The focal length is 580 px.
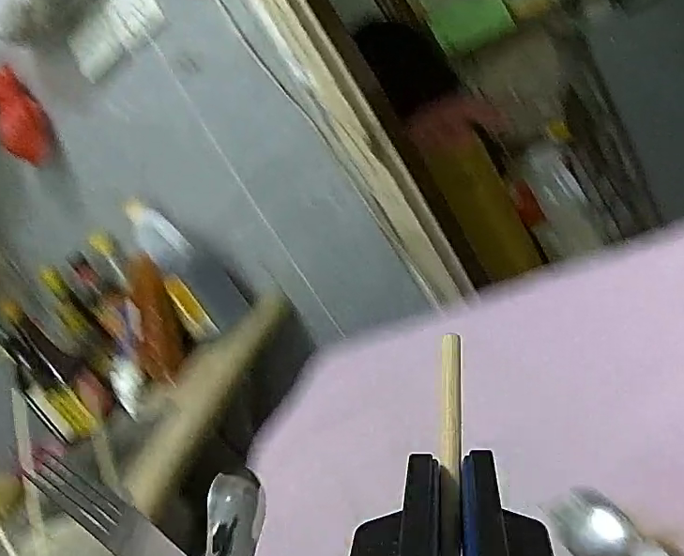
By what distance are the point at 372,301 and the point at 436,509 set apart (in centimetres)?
77.5

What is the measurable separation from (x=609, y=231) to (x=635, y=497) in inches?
60.39

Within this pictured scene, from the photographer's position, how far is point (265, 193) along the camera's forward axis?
33.19 inches

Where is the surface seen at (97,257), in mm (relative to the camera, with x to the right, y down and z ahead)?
(-445, -42, 977)

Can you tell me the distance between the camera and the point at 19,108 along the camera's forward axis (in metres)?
0.823

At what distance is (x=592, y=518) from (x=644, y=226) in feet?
4.710

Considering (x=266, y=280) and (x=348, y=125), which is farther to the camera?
(x=266, y=280)

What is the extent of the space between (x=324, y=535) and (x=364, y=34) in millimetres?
1695

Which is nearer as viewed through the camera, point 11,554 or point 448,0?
point 11,554

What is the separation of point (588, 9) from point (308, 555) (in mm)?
1363

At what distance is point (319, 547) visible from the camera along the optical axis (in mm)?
351

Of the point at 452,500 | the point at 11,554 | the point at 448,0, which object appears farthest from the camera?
the point at 448,0

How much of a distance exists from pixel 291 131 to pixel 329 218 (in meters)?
0.137

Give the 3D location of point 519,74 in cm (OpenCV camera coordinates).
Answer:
(59.1, -71.6, 184.8)

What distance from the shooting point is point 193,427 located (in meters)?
0.653

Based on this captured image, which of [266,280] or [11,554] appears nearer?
[11,554]

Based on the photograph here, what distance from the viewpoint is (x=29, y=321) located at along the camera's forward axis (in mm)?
852

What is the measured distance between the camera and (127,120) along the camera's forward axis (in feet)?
2.772

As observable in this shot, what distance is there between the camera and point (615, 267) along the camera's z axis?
1.413 ft

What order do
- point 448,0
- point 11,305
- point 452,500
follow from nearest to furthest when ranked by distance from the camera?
point 452,500 → point 11,305 → point 448,0

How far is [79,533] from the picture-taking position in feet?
1.036

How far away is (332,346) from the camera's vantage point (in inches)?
36.75

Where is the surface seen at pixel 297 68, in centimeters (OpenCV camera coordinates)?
(-6.6, -28.3, 74.7)
